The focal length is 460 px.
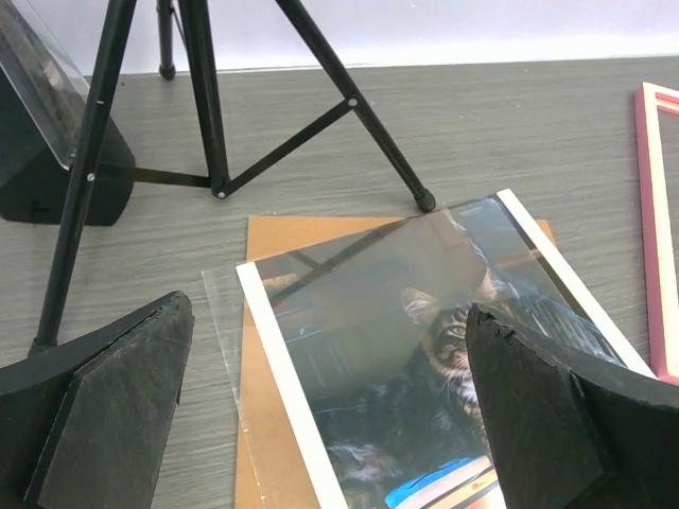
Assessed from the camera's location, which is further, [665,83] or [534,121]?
[665,83]

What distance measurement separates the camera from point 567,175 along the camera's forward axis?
1.719ft

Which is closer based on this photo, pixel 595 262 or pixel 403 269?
pixel 403 269

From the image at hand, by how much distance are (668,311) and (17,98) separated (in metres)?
0.553

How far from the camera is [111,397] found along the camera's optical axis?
0.095 m

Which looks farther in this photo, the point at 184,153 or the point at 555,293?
the point at 184,153

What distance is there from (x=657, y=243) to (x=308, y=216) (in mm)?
349

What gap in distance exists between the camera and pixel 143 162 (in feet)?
1.538

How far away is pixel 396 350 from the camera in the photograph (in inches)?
14.84

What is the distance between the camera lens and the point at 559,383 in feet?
0.288

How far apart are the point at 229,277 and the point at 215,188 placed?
0.290 feet

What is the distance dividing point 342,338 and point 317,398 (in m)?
0.054

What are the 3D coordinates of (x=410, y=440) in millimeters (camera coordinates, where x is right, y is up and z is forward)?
(52, -137, 337)

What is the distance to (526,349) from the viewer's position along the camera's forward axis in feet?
0.339

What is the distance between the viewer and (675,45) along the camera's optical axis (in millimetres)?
717

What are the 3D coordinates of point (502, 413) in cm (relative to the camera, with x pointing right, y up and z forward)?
(4.2, -4.1, 11.7)

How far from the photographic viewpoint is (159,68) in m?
0.546
